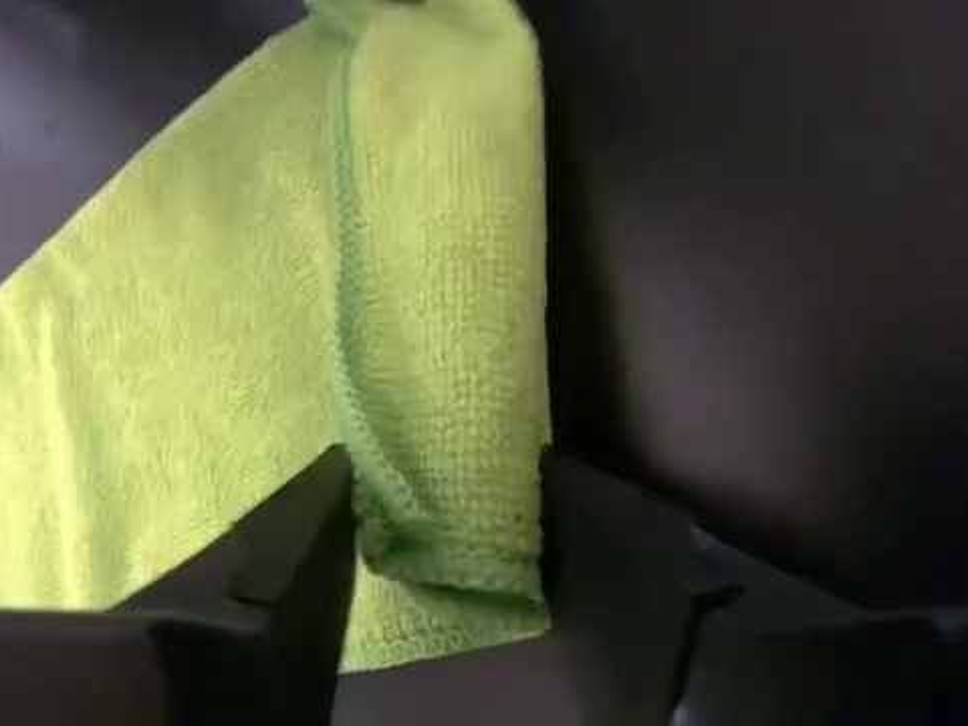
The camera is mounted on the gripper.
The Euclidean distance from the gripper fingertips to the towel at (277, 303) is 7.1 cm.
